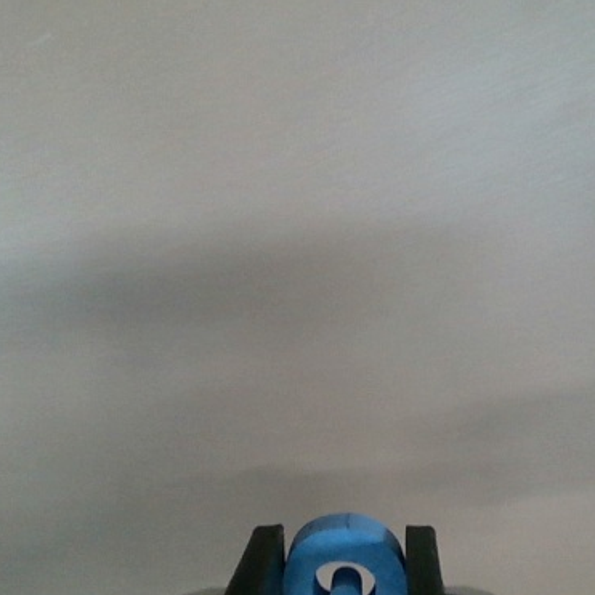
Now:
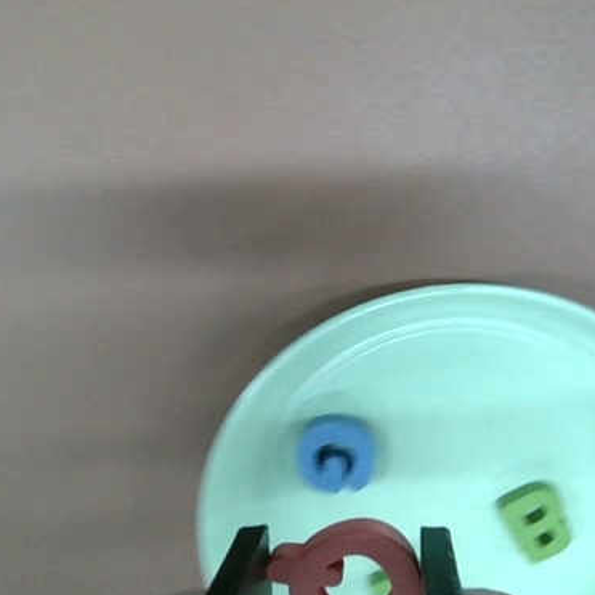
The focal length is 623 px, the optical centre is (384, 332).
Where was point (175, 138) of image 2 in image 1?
out of view
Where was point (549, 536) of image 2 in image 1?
out of view
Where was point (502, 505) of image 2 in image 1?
out of view
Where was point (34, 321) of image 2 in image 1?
out of view
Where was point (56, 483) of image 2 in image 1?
out of view
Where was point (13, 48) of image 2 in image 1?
out of view
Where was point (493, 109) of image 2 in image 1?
out of view
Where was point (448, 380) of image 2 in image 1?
out of view
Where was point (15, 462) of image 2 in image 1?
out of view
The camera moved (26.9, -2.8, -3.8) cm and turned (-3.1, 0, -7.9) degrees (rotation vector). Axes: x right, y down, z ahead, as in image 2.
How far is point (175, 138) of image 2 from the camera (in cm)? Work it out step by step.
Match in image 1: out of view, so can't triangulate
Depth by eye ~ 22.1 cm
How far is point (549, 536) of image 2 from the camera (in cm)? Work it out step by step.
Match in image 1: out of view, so can't triangulate
Depth by eye ~ 25.6 cm
